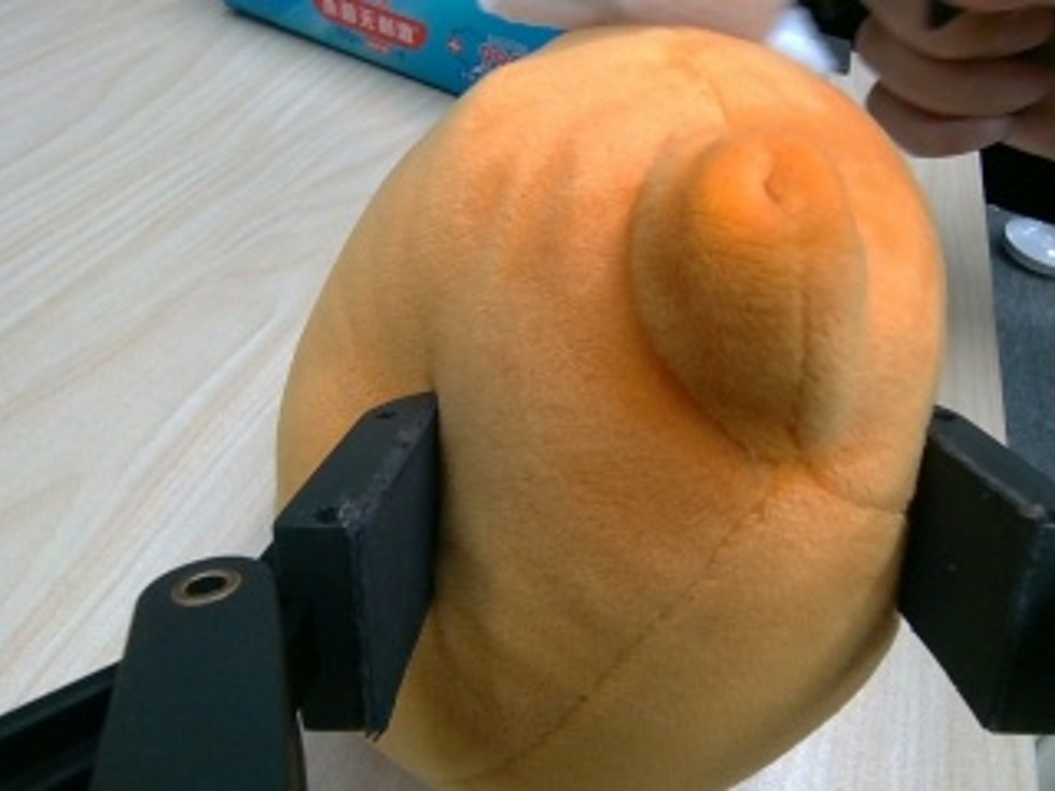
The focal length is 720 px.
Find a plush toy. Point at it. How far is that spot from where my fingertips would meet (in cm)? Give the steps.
Where the fingertips would meet: at (655, 437), depth ≈ 11.2 cm
Plush toy: at (614, 413), depth ≈ 7.4 cm
Ahead = object depth - fingertip depth = 7.4 - 11.2 = -3.8 cm
Right of the fingertips ≈ -0.8 cm
Down from the fingertips ≈ -0.5 cm
Straight-line distance = sqrt(ahead^2 + right^2 + down^2) = sqrt((-3.8)^2 + (-0.8)^2 + (-0.5)^2) = 3.9 cm
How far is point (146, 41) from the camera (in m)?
0.318
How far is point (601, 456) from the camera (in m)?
0.075
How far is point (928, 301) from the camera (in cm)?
7.5
